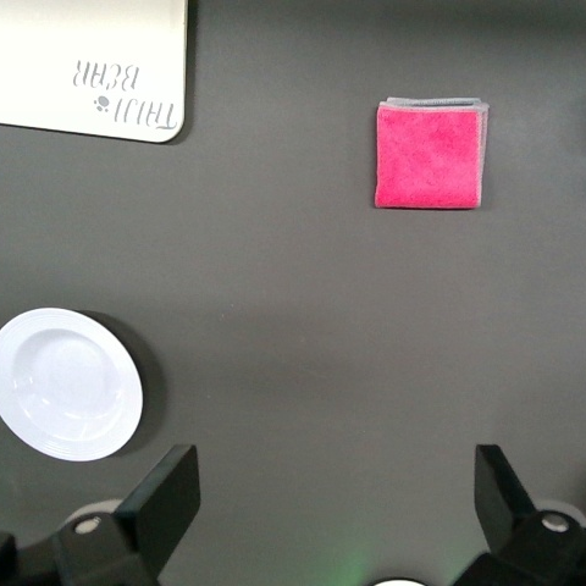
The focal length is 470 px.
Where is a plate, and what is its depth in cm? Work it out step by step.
Position in the image: (64, 381)
Endpoints: (5, 325), (123, 443)
Apparent span = √((123 - 5)² + (443 - 325)²) = 167 px
Actual span ≈ 21.9 cm
Depth = focal length × actual span / apparent span = 470 × 21.9 / 167 = 61.6 cm
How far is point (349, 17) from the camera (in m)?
0.526
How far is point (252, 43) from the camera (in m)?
0.541
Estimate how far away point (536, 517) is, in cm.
10.7
